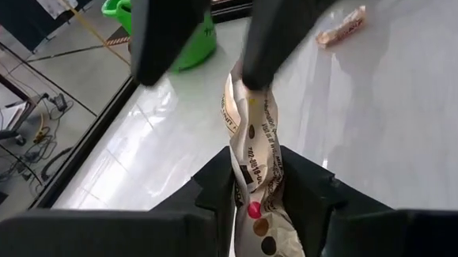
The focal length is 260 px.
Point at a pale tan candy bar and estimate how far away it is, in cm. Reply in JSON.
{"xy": [334, 35], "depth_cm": 33.6}
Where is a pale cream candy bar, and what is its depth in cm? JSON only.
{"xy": [265, 232], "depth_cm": 8.6}
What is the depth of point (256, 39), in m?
0.076
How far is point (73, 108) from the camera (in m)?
2.392
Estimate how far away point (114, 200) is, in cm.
29.7
